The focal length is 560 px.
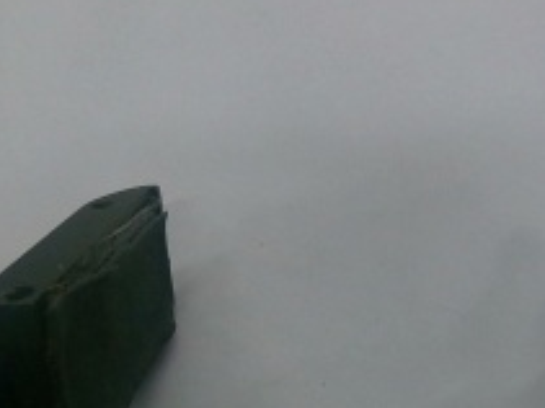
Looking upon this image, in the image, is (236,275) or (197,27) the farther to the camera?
(197,27)

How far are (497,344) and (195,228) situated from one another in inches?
2.55

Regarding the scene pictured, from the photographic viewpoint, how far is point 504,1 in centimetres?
15.6

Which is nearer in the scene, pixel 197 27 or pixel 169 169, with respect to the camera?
pixel 169 169

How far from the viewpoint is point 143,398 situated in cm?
10.0

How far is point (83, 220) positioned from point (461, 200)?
0.245ft

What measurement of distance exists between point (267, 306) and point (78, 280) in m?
0.044

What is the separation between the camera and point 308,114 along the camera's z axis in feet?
0.447

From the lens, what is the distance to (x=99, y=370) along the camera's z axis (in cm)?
7.4

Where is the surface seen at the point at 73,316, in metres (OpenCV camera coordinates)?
(-0.023, 0.013, 0.069)

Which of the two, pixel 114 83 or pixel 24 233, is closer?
pixel 24 233

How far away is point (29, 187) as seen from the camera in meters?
0.131

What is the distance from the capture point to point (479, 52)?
14.4 centimetres

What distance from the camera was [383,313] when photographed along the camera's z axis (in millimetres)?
104

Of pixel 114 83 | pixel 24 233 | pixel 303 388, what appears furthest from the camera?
pixel 114 83

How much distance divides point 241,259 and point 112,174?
3.7 cm

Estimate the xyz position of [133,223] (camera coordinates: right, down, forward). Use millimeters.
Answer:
(-20, 3, 85)

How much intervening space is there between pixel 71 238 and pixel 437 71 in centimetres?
10.0

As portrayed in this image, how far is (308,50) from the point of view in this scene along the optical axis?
150 millimetres

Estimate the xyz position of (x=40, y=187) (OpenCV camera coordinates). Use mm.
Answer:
(-50, -3, 130)

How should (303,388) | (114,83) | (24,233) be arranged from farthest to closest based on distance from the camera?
1. (114,83)
2. (24,233)
3. (303,388)

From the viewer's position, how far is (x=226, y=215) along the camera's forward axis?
121 millimetres
